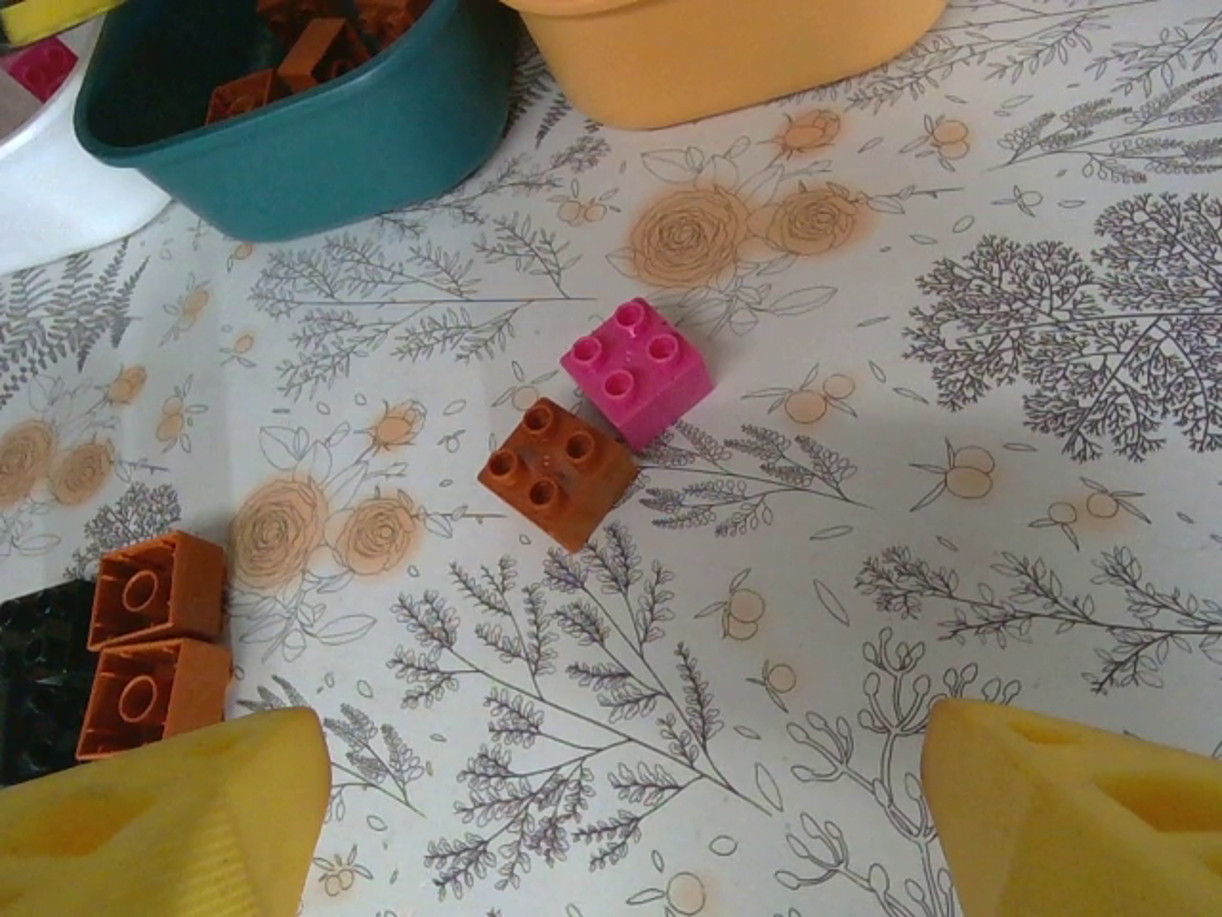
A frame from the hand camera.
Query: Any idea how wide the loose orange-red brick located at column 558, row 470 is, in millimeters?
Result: Somewhere near 37 mm.
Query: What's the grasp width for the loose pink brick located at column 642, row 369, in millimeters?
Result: Probably around 31 mm.
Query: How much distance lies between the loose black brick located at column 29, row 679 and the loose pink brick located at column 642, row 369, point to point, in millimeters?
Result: Roughly 214 mm.
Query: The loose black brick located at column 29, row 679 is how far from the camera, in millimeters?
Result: I'd estimate 231 mm.
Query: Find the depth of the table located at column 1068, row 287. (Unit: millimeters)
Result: That's 206 mm.
